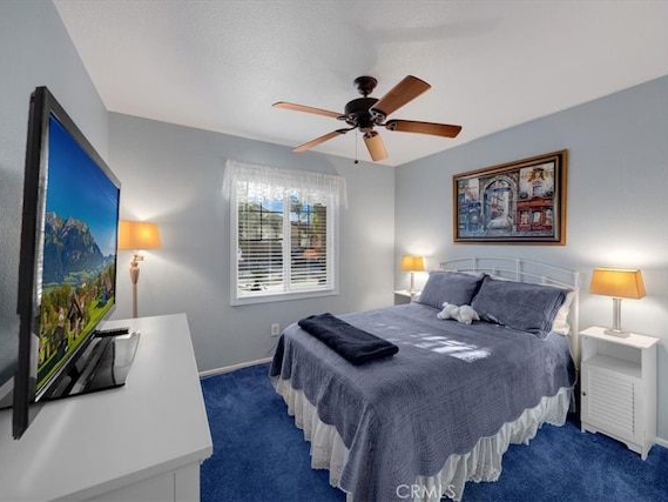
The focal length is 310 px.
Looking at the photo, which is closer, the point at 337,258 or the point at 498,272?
the point at 498,272

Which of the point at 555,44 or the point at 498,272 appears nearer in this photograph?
the point at 555,44

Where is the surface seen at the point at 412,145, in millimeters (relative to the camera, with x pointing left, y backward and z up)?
(-928, -3560, 1234)

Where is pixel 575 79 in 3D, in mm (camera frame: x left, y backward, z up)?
(-1718, -2114, 1214)

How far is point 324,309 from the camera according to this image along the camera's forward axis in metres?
3.91

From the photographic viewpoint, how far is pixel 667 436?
6.60 ft

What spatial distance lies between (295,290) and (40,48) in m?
2.81

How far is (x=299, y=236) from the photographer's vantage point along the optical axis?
379 cm

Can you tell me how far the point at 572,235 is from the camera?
2.55 meters

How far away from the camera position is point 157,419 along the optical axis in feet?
2.84

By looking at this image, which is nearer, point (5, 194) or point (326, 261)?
point (5, 194)

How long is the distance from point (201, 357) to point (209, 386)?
0.32 metres

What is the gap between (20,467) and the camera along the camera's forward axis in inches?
26.8

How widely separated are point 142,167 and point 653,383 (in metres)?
4.39

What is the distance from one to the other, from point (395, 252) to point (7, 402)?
160 inches

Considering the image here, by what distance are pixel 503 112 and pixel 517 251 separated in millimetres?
1297

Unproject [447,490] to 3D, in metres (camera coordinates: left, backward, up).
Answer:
(-0.62, -1.64, -1.30)

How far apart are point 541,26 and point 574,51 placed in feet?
1.24

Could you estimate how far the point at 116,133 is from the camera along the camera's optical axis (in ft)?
9.18

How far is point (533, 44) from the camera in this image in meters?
1.76

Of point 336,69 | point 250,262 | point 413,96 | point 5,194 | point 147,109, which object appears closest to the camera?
point 5,194

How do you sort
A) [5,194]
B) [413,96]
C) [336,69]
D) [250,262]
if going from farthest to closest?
[250,262] > [336,69] > [413,96] > [5,194]

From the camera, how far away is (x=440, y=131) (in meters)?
2.08
